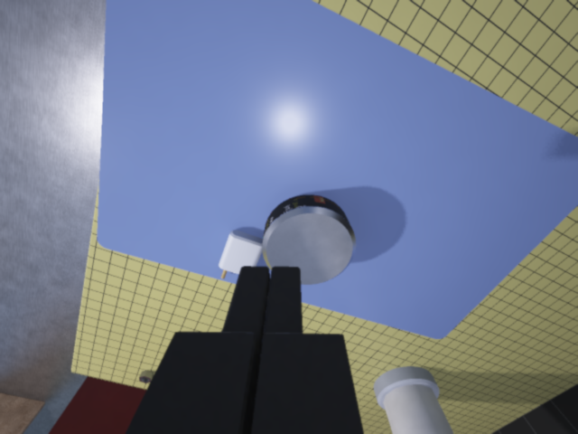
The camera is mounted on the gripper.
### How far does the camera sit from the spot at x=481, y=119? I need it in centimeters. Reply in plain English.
Along the camera's viewing axis, the spot at x=481, y=119 is 20.5 centimeters out.

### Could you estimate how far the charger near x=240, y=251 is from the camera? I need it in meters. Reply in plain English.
Measured from the camera, the charger near x=240, y=251 is 0.245 meters away.

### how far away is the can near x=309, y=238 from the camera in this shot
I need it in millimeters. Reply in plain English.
The range from the camera to the can near x=309, y=238 is 214 millimeters.

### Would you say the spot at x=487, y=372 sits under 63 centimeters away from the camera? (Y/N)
Y

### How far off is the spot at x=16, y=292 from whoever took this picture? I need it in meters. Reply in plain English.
Looking through the camera, the spot at x=16, y=292 is about 1.204 meters away.

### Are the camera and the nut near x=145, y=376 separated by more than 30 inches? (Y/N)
N

